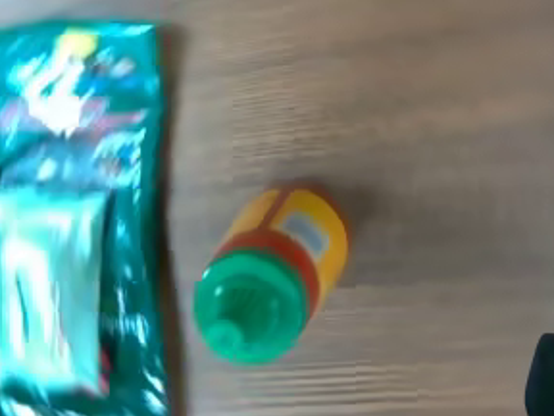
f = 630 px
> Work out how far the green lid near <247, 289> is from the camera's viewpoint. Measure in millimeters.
around 220 mm
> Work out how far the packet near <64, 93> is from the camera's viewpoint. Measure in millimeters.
around 378 mm
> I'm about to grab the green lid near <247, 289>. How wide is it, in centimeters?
around 4.2 cm
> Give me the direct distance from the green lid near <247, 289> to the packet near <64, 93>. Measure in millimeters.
around 206 mm
